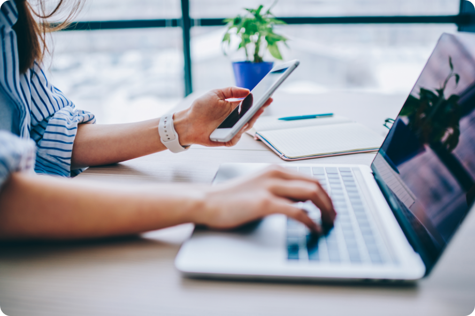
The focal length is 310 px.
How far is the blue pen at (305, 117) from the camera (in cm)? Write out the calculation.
Opposite edges: (278, 119), (333, 114)
Real size parallel to the image plane ≈ 16.2 cm
Size in pixels = √((333 − 278)² + (119 − 114)²) = 55 px
Distance from the camera = focal length × real size / size in pixels = 310 × 16.2 / 55 = 91.3 cm
